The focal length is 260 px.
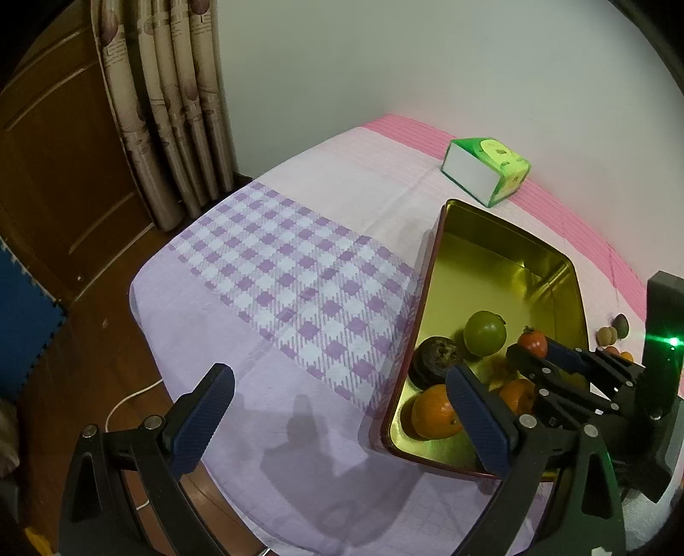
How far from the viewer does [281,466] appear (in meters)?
0.149

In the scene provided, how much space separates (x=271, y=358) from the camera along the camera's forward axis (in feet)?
0.627

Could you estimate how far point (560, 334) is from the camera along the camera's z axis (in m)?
0.207

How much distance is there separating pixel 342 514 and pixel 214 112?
1.102m

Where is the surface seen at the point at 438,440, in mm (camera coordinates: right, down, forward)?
(73, 110, 164)

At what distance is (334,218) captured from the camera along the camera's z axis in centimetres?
27.6

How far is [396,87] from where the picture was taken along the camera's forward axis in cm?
44.2

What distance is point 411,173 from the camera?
0.344 metres

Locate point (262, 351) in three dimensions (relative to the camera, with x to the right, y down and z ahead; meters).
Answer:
(-0.060, 0.046, 0.193)

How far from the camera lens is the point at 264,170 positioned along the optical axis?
911 millimetres

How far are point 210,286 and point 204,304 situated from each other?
0.019 m

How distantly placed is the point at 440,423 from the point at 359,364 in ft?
0.246

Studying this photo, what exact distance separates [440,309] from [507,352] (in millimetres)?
72

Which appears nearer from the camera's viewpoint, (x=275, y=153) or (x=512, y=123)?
(x=512, y=123)

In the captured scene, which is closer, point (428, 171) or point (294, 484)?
point (294, 484)

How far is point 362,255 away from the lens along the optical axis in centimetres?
24.7

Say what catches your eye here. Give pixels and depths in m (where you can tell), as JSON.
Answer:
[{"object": "tray", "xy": [432, 273]}, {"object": "tomato", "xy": [532, 341], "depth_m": 0.167}]

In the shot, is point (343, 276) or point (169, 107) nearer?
point (343, 276)
